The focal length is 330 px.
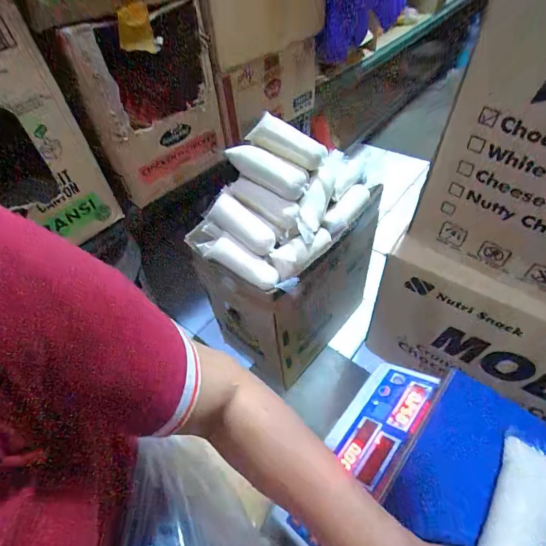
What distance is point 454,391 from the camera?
0.436 m

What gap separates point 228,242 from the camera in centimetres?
59.0

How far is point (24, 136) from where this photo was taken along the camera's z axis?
43.0 cm

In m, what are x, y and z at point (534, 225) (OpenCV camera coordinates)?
(0.368, -0.067, 0.470)

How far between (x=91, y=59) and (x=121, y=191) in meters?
0.215

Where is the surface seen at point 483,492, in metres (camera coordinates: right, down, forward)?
(0.228, 0.239, 0.363)

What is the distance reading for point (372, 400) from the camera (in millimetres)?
498

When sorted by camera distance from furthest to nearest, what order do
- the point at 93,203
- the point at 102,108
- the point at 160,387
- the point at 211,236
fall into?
1. the point at 211,236
2. the point at 93,203
3. the point at 102,108
4. the point at 160,387

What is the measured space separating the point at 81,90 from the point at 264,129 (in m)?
0.275

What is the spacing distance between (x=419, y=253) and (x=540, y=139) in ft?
0.854

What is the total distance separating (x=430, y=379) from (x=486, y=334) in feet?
0.671

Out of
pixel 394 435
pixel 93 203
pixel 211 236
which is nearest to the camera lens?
pixel 394 435

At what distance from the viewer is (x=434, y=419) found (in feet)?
1.378

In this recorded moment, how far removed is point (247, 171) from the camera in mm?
572

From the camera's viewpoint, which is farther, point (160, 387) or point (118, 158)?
point (118, 158)

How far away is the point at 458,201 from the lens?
523 mm

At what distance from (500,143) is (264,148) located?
0.347 meters

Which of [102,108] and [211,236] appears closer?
[102,108]

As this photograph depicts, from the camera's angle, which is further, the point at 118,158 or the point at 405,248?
the point at 405,248

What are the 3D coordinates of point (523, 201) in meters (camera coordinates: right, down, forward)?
(0.347, -0.099, 0.463)

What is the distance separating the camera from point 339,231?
2.059 feet

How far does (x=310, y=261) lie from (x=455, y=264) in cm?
25.8

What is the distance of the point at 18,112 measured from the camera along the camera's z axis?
1.360 ft
